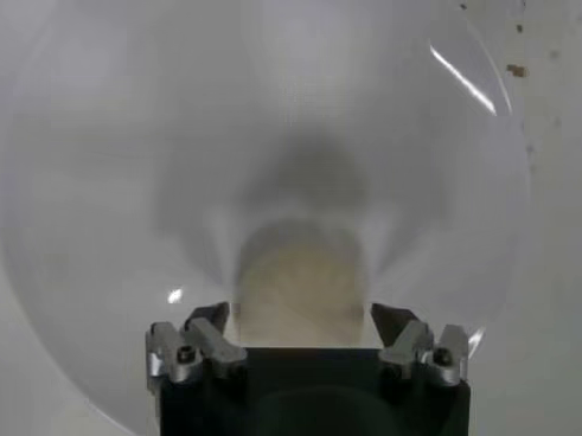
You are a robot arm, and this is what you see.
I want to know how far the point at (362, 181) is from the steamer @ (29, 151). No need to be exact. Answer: Can't see any steamer
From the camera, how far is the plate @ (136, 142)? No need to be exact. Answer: Approx. 9 inches
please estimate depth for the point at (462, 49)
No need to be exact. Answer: Approx. 10 inches
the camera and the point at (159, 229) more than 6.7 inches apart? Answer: Yep
